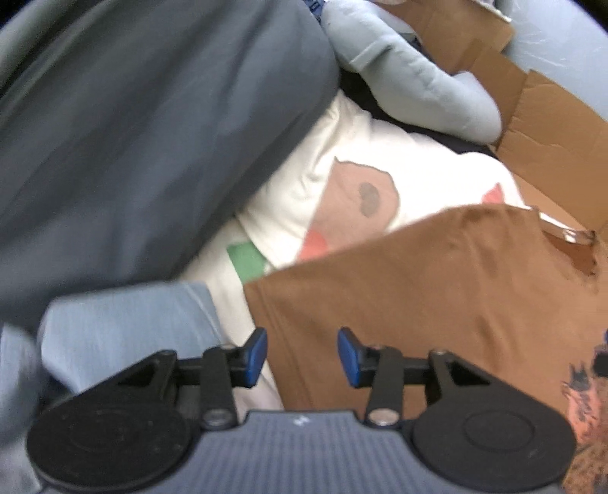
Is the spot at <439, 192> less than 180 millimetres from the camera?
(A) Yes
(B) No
B
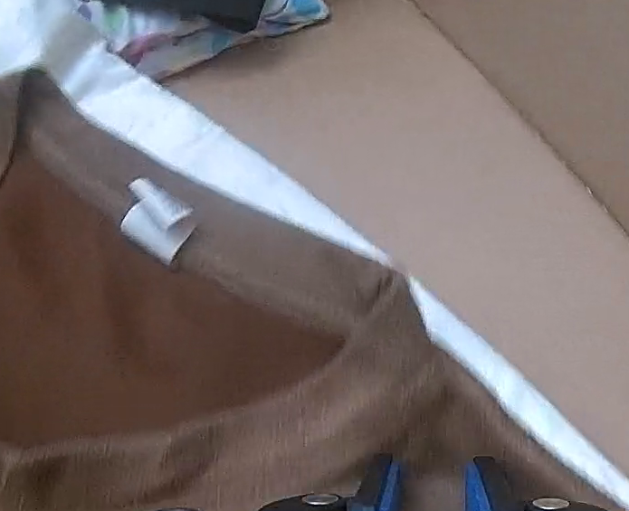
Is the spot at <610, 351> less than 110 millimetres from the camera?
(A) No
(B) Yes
A
